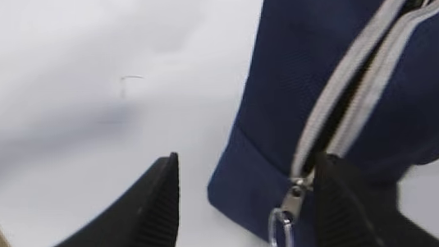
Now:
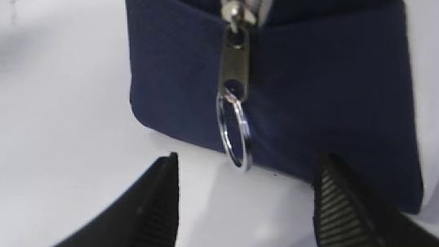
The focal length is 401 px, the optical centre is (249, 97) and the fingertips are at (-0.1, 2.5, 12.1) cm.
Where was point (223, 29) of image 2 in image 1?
[290, 186]
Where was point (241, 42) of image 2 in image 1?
[299, 195]
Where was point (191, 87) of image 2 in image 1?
[256, 198]
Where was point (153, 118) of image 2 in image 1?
[221, 204]
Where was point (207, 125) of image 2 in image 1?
[259, 222]
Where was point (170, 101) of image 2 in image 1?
[238, 198]
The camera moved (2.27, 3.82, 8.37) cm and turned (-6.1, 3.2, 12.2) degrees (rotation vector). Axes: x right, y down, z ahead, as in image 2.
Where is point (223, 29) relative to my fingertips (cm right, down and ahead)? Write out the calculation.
Match in image 1: (290, 186)
Lens distortion: small
With the camera's turn undone = (290, 186) rotated by (6.1, -3.2, -12.2) degrees = (280, 134)
Parallax in y = 134 - 29 = 105 px
Pixels from centre = 134 - 97 = 37 px
Depth = (focal length * move down - pixels from centre * move ahead) / parallax = (401 * 3.82 - 37 * 8.37) / 105 = (1531.82 - 309.69) / 105 = 1222.13 / 105 = 11.6 cm
Right of the camera = (x - centre x) * depth / focal length = (223 - 249) * 11.6 / 401 = -0.8 cm
Down from the camera = (y - centre y) * depth / focal length = (29 - 97) * 11.6 / 401 = -2.0 cm
Offset = (right, down, depth) - fingertips = (-0.8, -2.0, 11.6) - (-0.1, 2.5, 12.1) = (-0.7, -4.5, -0.5) cm
Is that point where the fingertips would close? no
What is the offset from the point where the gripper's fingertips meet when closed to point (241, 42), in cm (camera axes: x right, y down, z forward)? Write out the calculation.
Match in image 1: (299, 195)
Lens distortion: small
With the camera's turn undone = (299, 195) rotated by (6.1, -3.2, -12.2) degrees = (290, 141)
Parallax in y = 141 - 42 = 99 px
Pixels from centre = 141 - 97 = 44 px
Depth = (focal length * move down - pixels from centre * move ahead) / parallax = (401 * 3.82 - 44 * 8.37) / 99 = (1531.82 - 368.28) / 99 = 1163.54 / 99 = 11.8 cm
Right of the camera = (x - centre x) * depth / focal length = (241 - 249) * 11.8 / 401 = -0.2 cm
Down from the camera = (y - centre y) * depth / focal length = (42 - 97) * 11.8 / 401 = -1.6 cm
Offset = (right, down, depth) - fingertips = (-0.2, -1.6, 11.8) - (-0.1, 2.5, 12.1) = (-0.1, -4.1, -0.3) cm
Is that point where the fingertips would close? no
